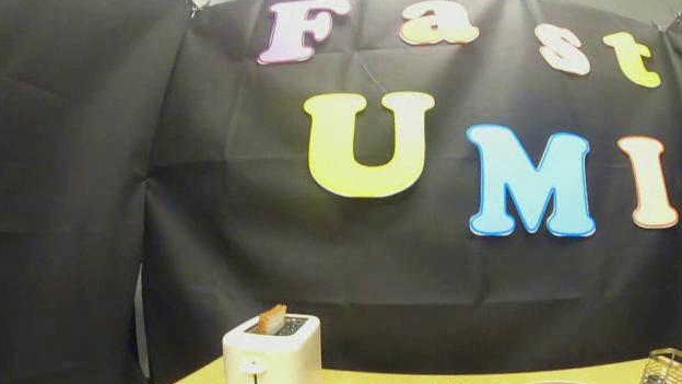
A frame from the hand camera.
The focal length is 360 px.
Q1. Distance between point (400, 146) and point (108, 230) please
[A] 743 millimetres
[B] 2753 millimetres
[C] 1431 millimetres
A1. A

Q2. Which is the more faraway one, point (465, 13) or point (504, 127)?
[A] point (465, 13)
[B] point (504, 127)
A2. A

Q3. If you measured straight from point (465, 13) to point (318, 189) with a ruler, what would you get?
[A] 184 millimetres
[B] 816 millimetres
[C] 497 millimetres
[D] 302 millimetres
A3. B

